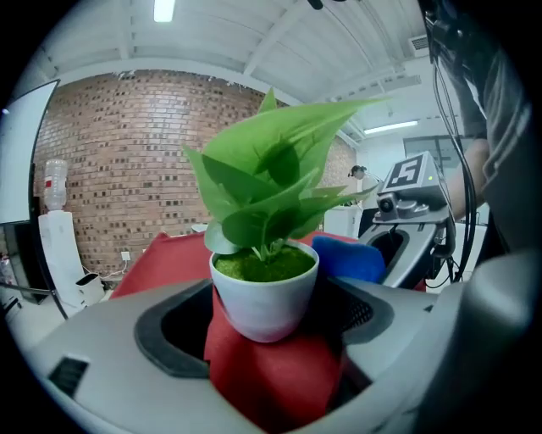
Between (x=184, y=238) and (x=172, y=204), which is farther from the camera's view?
(x=172, y=204)

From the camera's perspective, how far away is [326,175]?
107.31 inches

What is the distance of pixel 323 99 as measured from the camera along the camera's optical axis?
76.92 inches

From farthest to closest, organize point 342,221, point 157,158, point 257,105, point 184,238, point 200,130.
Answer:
point 342,221, point 257,105, point 200,130, point 157,158, point 184,238

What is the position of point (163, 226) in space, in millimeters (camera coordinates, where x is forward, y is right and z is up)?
(1129, -1168, -145)

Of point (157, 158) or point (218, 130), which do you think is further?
point (218, 130)

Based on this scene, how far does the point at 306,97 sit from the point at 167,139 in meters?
2.862

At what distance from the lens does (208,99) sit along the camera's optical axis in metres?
1.238

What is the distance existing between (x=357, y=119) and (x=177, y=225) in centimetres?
459.5

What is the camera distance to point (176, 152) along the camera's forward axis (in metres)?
1.138

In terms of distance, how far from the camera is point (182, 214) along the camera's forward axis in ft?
4.058

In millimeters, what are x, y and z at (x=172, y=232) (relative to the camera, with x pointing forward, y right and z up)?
(1188, -1089, -213)

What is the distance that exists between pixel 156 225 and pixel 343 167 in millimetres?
4075

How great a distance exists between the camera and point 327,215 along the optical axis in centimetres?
270.3

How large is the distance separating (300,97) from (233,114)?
189.8 centimetres

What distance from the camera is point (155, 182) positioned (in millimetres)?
1051

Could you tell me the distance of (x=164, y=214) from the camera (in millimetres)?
1133
